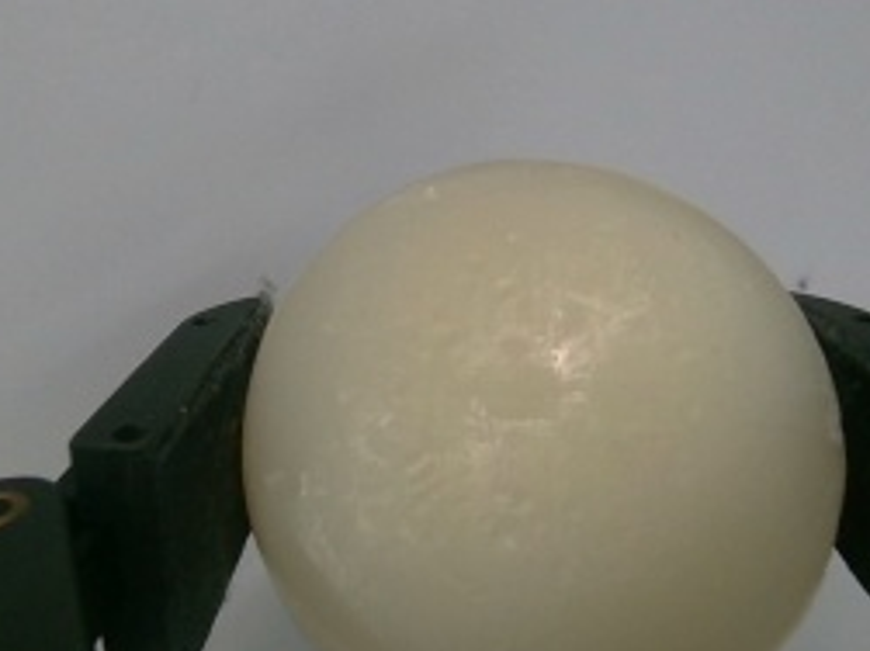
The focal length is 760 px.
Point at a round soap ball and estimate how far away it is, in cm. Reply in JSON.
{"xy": [545, 451], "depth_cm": 6.9}
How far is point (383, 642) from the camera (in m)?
0.067
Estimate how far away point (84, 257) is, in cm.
18.2
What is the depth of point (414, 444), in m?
0.070
